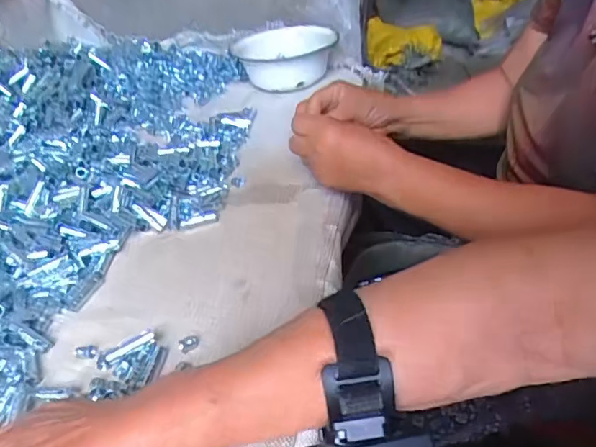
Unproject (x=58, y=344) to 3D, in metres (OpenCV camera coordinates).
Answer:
(-0.204, 0.103, 0.431)

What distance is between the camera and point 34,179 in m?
0.58

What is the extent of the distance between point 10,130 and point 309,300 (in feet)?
1.68

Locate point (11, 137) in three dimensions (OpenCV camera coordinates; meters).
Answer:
(-0.387, -0.116, 0.686)

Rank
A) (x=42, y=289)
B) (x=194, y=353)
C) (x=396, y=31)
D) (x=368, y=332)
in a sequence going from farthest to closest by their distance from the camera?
(x=396, y=31) → (x=42, y=289) → (x=194, y=353) → (x=368, y=332)

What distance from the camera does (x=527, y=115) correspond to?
22.53 inches

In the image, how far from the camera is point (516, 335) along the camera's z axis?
25.9 cm

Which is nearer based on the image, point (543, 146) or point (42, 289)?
point (42, 289)

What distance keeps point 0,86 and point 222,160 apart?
349 millimetres

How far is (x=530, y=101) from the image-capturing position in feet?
1.87

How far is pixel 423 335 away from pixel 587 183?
1.112ft

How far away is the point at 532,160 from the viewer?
1.860ft

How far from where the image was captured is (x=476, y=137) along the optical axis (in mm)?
695

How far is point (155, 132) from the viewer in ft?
2.44

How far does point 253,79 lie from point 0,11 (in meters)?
0.41

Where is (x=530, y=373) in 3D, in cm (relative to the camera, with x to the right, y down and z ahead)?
(12.4, 8.0, 27.1)

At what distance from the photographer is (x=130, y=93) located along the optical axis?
2.723 feet

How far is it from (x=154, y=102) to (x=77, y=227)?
1.164ft

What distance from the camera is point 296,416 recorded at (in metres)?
0.26

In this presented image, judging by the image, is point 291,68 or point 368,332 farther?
point 291,68

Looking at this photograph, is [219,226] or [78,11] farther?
[78,11]

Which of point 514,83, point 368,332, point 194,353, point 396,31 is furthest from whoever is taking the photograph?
point 396,31

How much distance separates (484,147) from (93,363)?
0.57 metres
